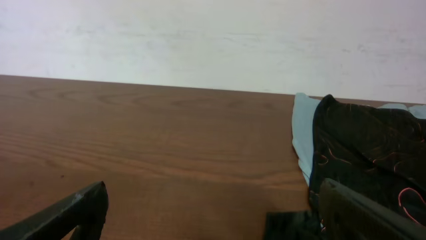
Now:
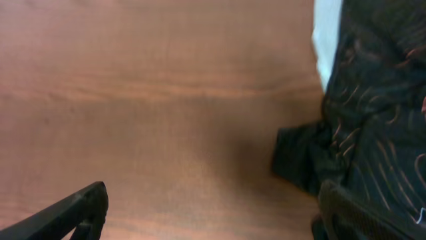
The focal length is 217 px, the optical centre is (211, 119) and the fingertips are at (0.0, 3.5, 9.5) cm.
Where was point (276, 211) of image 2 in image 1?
out of view
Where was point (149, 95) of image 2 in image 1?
[143, 172]
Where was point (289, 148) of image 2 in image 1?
[278, 232]
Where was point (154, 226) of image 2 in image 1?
out of view
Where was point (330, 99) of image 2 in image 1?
[313, 190]
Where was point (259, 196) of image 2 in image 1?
out of view
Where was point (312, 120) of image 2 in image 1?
[299, 209]
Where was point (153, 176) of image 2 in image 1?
out of view
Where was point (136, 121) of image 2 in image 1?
[125, 192]
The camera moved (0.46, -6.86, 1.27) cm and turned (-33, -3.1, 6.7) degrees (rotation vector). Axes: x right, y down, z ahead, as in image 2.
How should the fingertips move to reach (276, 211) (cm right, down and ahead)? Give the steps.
Match in image 1: out of view, so can't triangulate
Depth ≈ 23.4 cm
Right of the camera = (x - centre x) · depth / focal length = (276 - 211) · 23.4 / 217 = 7.0 cm
Down from the camera = (y - centre y) · depth / focal length = (211 - 119) · 23.4 / 217 = 9.9 cm
Offset = (right, down, depth) - fingertips = (7.0, 9.9, 23.4) - (0.0, 3.5, 9.5) = (7.0, 6.4, 13.9) cm
Would the fingertips close on that exact spot? no
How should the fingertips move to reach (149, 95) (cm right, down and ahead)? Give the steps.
Match in image 1: (143, 172)
Lens distortion: small
Corrected for the turn = (143, 172) rotated by (33, 3.1, -6.7) degrees = (154, 51)
Parallax in y = 51 - 95 = -44 px
Pixels from centre = 51 - 119 = -68 px
Depth = (focal length · move down - pixels from centre · move ahead) / parallax = (217 · (-6.86) - (-68) · 1.27) / (-44) = (-1488.62 - (-86.36)) / (-44) = -1402.26 / (-44) = 31.9 cm
Right of the camera = (x - centre x) · depth / focal length = (149 - 211) · 31.9 / 217 = -9.1 cm
Down from the camera = (y - centre y) · depth / focal length = (95 - 119) · 31.9 / 217 = -3.5 cm
Offset = (right, down, depth) - fingertips = (-9.1, -3.5, 31.9) - (0.0, 3.5, 9.5) = (-9.1, -7.0, 22.4) cm
Would the fingertips close on that exact spot? no
